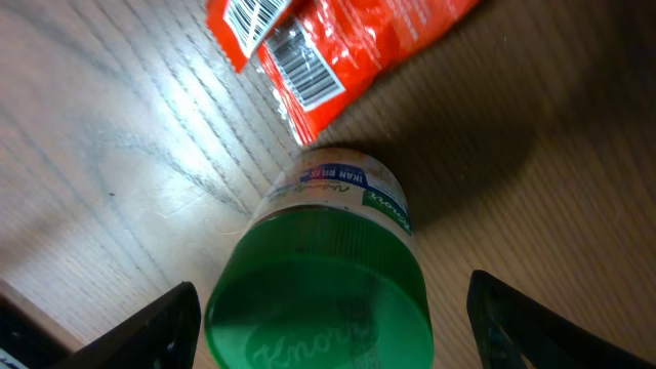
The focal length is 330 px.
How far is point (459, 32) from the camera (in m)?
0.130
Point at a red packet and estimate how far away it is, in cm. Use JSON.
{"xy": [337, 41], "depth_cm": 10.8}
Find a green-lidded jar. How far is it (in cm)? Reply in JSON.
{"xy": [321, 256], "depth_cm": 8.5}
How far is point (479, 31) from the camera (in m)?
0.129
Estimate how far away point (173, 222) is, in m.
0.187
